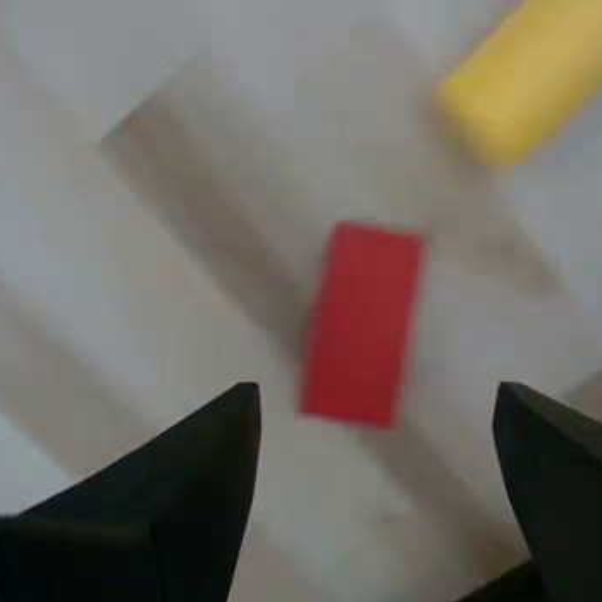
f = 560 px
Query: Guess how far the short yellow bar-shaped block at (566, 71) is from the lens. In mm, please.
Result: I'd estimate 135 mm.
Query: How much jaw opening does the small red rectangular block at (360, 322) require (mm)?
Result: I'd estimate 31 mm.
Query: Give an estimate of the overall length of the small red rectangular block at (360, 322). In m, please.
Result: Best guess, 0.06 m.
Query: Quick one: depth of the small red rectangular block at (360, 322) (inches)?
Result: 7 in from the camera.
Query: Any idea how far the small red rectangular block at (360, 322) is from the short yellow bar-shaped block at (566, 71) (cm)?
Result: Somewhere around 9 cm.
